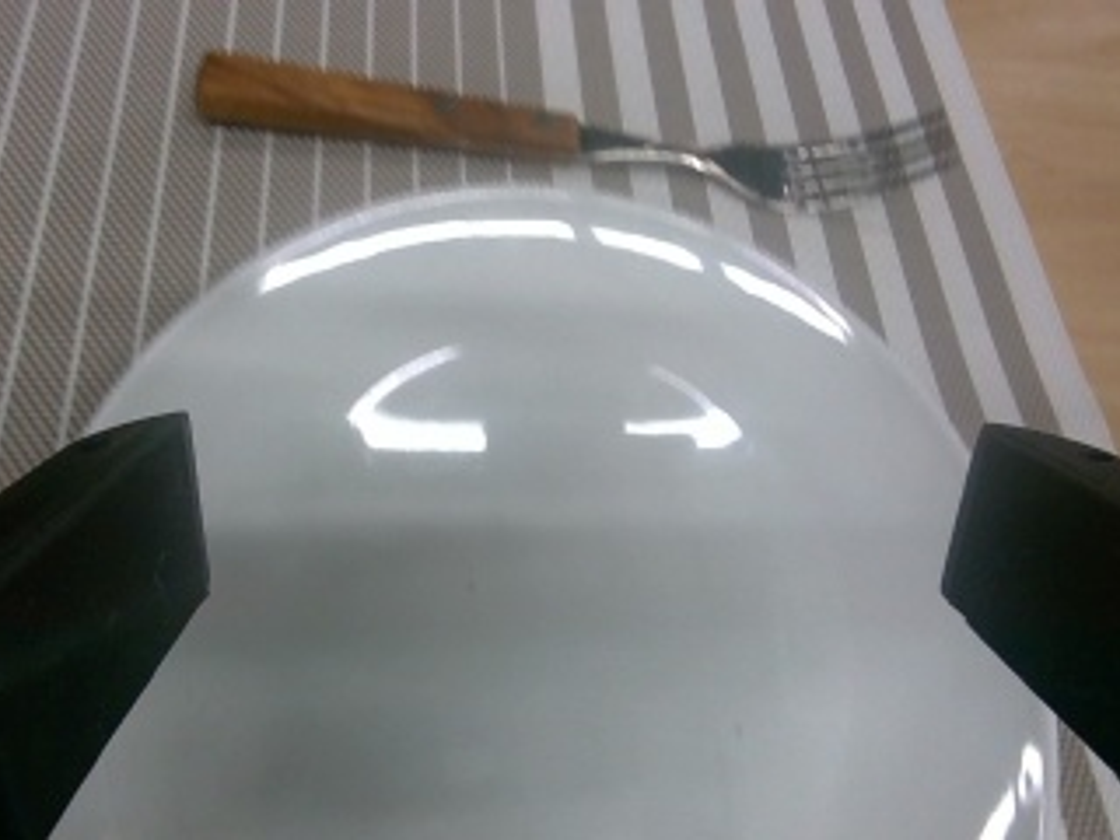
How wide is the reddish-brown wooden handle at pixel column 253, row 92, so I know how far to open the claw, in cm?
=> About 1.6 cm
In the actual world, the white plate at pixel column 582, row 467 is how far from the striped placemat at pixel column 103, row 201, in cm?
=> About 13.4 cm
How big is the reddish-brown wooden handle at pixel column 253, row 92 along its longest side, in cm?
=> About 9.7 cm
distance from camera to the white plate at pixel column 582, row 467, in cm?
=> About 17.5 cm
